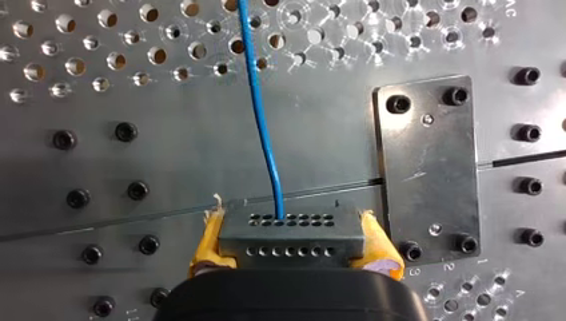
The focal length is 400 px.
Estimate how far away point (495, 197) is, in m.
0.225
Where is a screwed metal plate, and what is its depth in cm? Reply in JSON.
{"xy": [427, 134], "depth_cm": 21.1}
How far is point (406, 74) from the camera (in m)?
0.210
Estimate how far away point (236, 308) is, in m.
0.074
